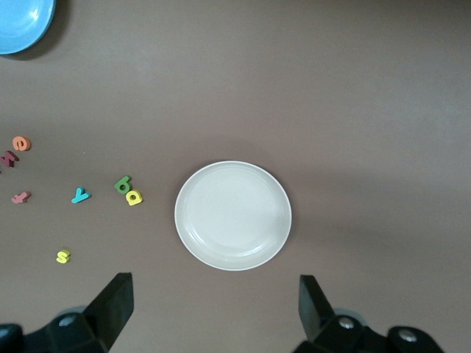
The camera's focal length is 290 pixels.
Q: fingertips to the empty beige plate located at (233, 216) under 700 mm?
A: Yes.
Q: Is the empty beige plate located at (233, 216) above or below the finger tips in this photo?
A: Above.
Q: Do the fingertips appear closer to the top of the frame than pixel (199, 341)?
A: Yes.
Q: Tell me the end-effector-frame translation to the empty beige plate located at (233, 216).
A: Right by 7 mm / down by 48 mm / forward by 336 mm.
